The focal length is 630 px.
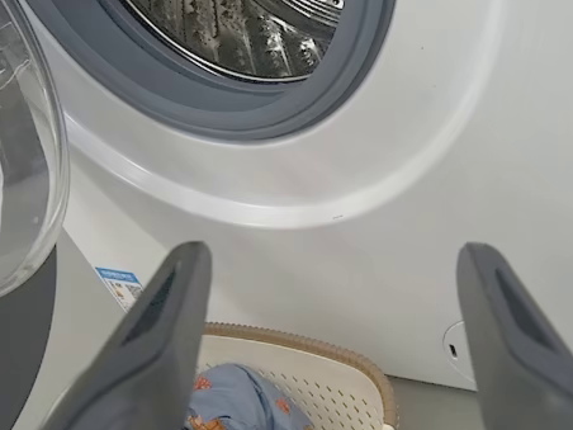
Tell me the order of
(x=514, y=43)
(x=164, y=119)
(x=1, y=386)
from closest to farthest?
(x=514, y=43) → (x=1, y=386) → (x=164, y=119)

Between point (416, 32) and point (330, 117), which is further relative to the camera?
point (330, 117)

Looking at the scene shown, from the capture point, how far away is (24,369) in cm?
41.1

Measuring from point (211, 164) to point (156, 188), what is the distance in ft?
0.208

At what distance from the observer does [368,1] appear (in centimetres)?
34.6

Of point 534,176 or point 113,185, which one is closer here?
point 534,176

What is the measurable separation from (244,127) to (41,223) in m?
0.165

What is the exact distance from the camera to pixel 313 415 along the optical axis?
0.546m

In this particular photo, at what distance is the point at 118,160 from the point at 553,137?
367 mm

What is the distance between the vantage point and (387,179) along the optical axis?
432mm

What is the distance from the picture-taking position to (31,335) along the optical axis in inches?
16.61

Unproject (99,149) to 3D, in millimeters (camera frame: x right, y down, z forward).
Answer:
(-165, -59, 549)

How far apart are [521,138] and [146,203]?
0.339 m

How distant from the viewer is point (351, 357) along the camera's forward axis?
18.51 inches

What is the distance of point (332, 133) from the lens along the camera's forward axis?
0.436 m

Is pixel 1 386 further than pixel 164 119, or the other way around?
pixel 164 119

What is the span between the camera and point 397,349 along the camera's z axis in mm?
547

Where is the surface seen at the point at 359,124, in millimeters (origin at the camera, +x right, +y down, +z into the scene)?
(49, -61, 417)

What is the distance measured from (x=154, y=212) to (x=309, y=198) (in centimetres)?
15.8

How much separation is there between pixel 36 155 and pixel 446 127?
0.815 ft

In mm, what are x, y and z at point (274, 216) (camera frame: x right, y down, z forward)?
(-10, 0, 506)

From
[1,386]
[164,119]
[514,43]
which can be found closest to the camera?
[514,43]

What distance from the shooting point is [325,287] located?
1.737 ft
